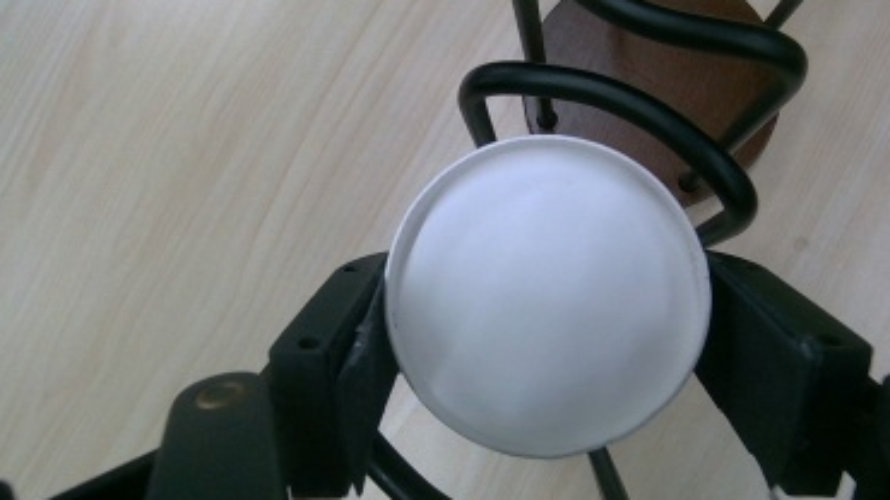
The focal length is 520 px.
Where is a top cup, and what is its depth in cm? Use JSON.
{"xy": [549, 296], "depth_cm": 8.4}
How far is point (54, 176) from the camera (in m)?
0.256
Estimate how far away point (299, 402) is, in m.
0.069
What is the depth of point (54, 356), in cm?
24.7
